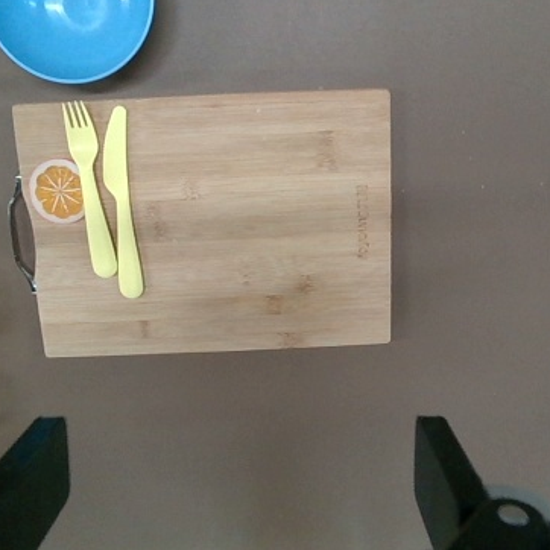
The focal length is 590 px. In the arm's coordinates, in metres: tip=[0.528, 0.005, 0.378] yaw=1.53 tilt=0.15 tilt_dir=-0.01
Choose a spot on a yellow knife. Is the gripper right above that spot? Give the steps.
Yellow knife: pixel (114, 146)
Going straight down, the gripper lands at: (266, 179)
Gap right in the picture ~ -0.130 m
Gap up in the picture ~ 0.034 m
Picture right, in the arm's axes = (cos(yaw), sin(yaw)) = (cos(1.53), sin(1.53)) = (0.041, 0.999)
Picture up, in the arm's axes = (-sin(yaw), cos(yaw)) = (-0.999, 0.041)
Move = gap right * picture right + gap up * picture up = -0.130 * (0.041, 0.999) + 0.034 * (-0.999, 0.041) = (-0.039, -0.128) m
Target = tip + move = (0.528, 0.005) + (-0.039, -0.128) = (0.489, -0.123) m
Length of the move = sqrt((-0.039)**2 + (-0.128)**2) = 0.134 m
Lined up (within 0.02 m)? 0.134 >= 0.02, so no
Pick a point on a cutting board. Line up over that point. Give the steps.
Cutting board: pixel (260, 192)
Going straight down, the gripper lands at: (266, 179)
Gap right in the picture ~ -0.006 m
Gap up in the picture ~ -0.010 m
Picture right, in the arm's axes = (cos(yaw), sin(yaw)) = (cos(1.53), sin(1.53)) = (0.041, 0.999)
Picture up, in the arm's axes = (-sin(yaw), cos(yaw)) = (-0.999, 0.041)
Move = gap right * picture right + gap up * picture up = -0.006 * (0.041, 0.999) + (-0.010) * (-0.999, 0.041) = (0.010, -0.006) m
Target = tip + move = (0.528, 0.005) + (0.010, -0.006) = (0.538, -0.001) m
Length of the move = sqrt(0.010**2 + (-0.006)**2) = 0.012 m
Lined up already (within 0.02 m)? 0.012 < 0.02, so yes
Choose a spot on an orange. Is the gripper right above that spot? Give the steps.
Orange: pixel (53, 184)
Going straight down, the gripper lands at: (266, 179)
Gap right in the picture ~ -0.187 m
Gap up in the picture ~ 0.001 m
Picture right, in the arm's axes = (cos(yaw), sin(yaw)) = (cos(1.53), sin(1.53)) = (0.041, 0.999)
Picture up, in the arm's axes = (-sin(yaw), cos(yaw)) = (-0.999, 0.041)
Move = gap right * picture right + gap up * picture up = -0.187 * (0.041, 0.999) + 0.001 * (-0.999, 0.041) = (-0.009, -0.187) m
Target = tip + move = (0.528, 0.005) + (-0.009, -0.187) = (0.519, -0.182) m
Length of the move = sqrt((-0.009)**2 + (-0.187)**2) = 0.187 m
Lined up (within 0.02 m)? 0.187 >= 0.02, so no
